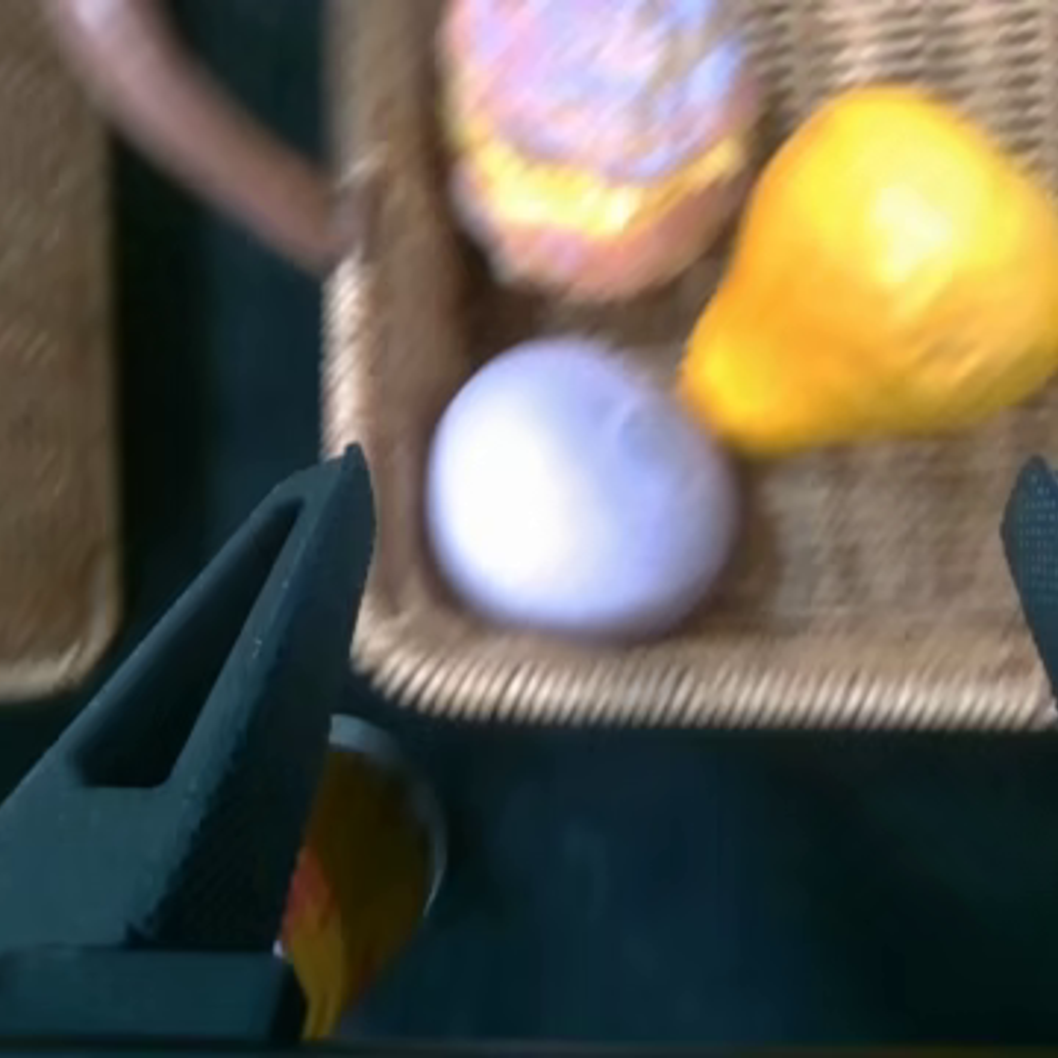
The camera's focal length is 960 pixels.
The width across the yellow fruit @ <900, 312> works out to 0.078 metres.
